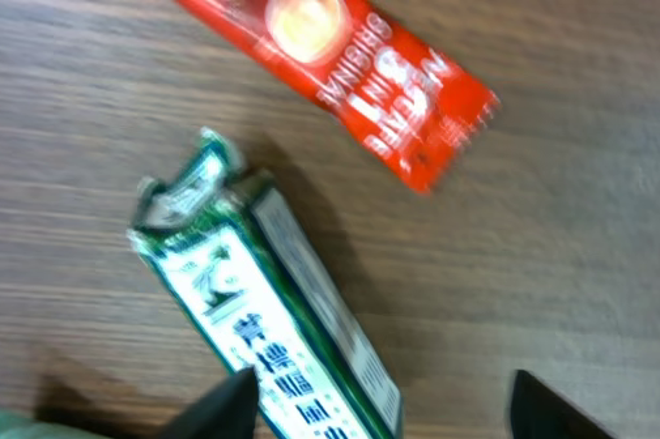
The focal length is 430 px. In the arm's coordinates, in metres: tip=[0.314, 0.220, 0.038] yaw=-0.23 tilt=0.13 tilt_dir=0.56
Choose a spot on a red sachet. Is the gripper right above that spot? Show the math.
Red sachet: pixel (409, 103)
Going straight down, the gripper lands at: (371, 288)
Offset right in the picture ≈ 0.010 m
Offset up in the picture ≈ 0.060 m
Picture right, in the arm's axes = (cos(yaw), sin(yaw)) = (cos(-0.23), sin(-0.23)) = (0.974, -0.228)
Picture up, in the arm's axes = (-sin(yaw), cos(yaw)) = (0.228, 0.974)
Move = offset right × picture right + offset up × picture up = 0.010 × (0.974, -0.228) + 0.060 × (0.228, 0.974) = (0.023, 0.056) m
Goal = tip + move = (0.314, 0.220) + (0.023, 0.056) = (0.337, 0.276) m
Length of the move = √(0.023² + 0.056²) = 0.061 m
Lined up (within 0.02 m)? 0.061 ≥ 0.02, so no
